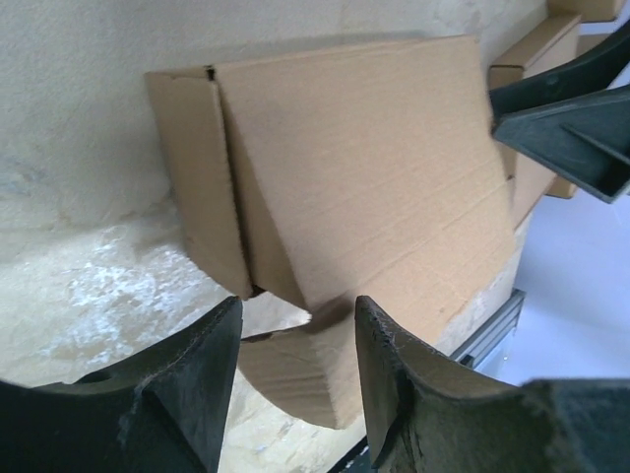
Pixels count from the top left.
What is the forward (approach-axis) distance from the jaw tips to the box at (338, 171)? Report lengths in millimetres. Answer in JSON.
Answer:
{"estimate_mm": 40}
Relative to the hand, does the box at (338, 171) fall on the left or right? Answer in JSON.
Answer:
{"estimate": "right"}
